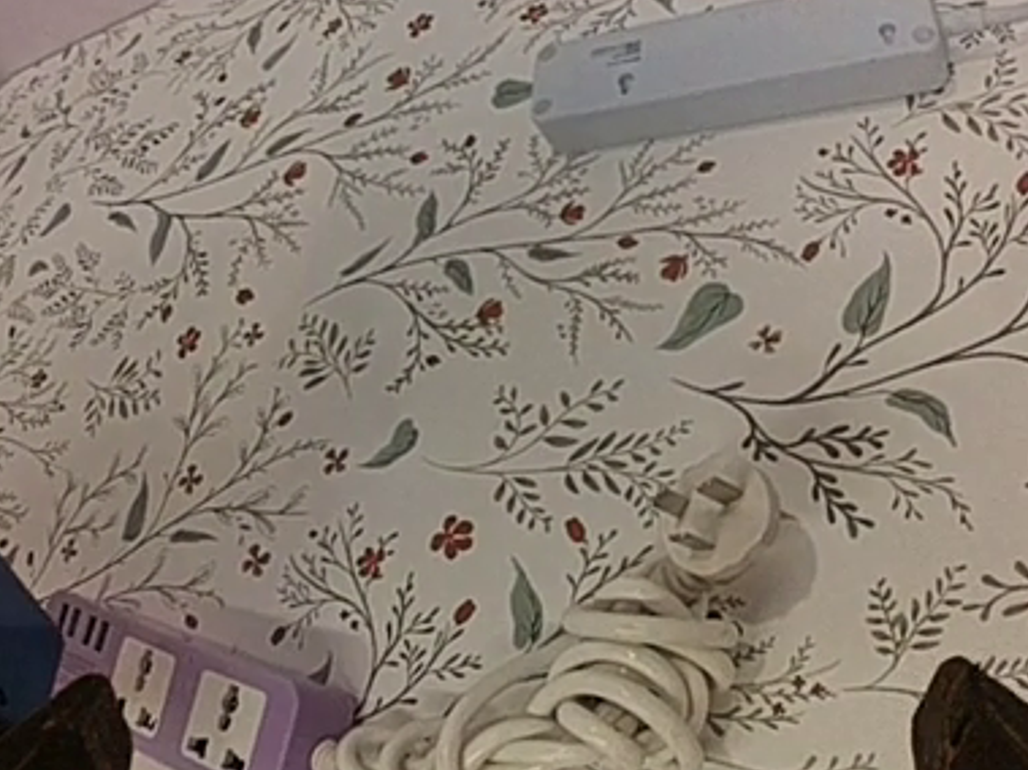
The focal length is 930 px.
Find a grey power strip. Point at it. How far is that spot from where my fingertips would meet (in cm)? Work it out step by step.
Where the fingertips would meet: pixel (521, 734), depth ≈ 9.3 cm
Grey power strip: pixel (861, 44), depth ≈ 32.6 cm
Ahead = object depth - fingertip depth = 32.6 - 9.3 = 23.3 cm
Right of the fingertips ≈ 13.1 cm
Down from the fingertips ≈ -13.3 cm
Distance = sqrt(ahead^2 + right^2 + down^2) = sqrt(23.3^2 + 13.1^2 + (-13.3)^2) = 29.9 cm
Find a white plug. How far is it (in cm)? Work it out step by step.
Pixel: (720, 505)
Opposite edges: (671, 562), (761, 472)
Size in the image = sqrt((761 - 671)^2 + (562 - 472)^2) = 127 px
Actual size ≈ 3.5 cm
Depth = focal length * actual size / size in the image = 930 * 3.5 / 127 = 25.6 cm
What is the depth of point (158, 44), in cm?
64.7
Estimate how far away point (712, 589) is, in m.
0.27
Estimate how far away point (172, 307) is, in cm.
47.0
